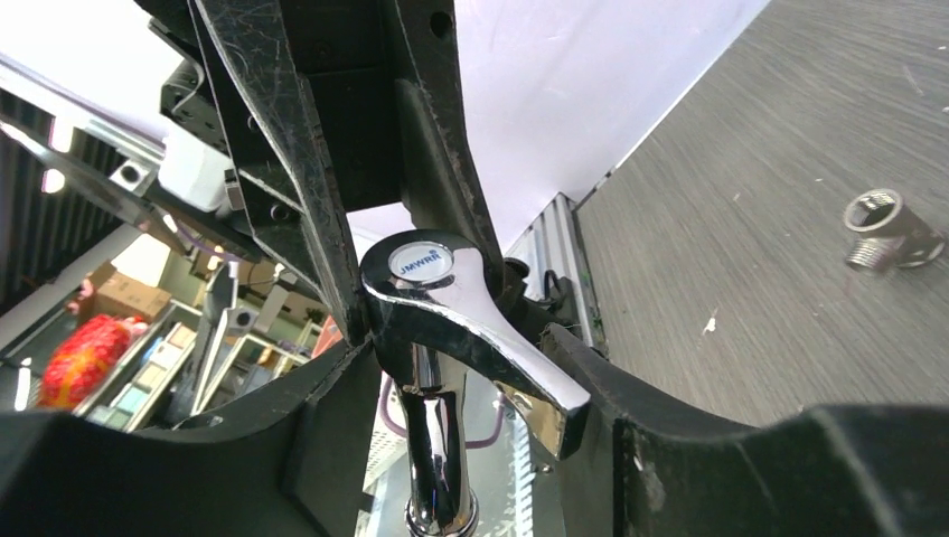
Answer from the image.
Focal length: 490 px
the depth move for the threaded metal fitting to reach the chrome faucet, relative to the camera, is closer
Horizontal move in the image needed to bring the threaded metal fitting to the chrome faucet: left.
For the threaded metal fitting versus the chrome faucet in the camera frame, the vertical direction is up.
